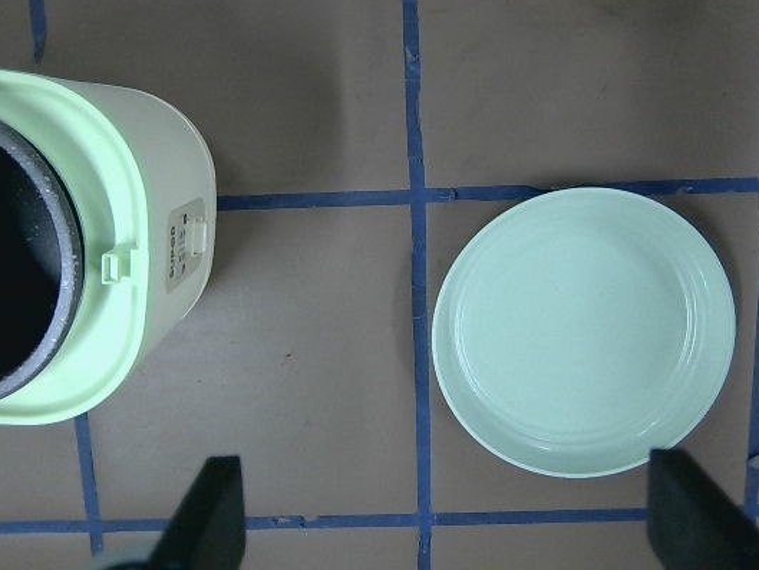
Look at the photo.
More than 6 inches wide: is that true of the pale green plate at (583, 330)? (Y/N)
Y
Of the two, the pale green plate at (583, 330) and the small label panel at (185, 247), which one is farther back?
the pale green plate
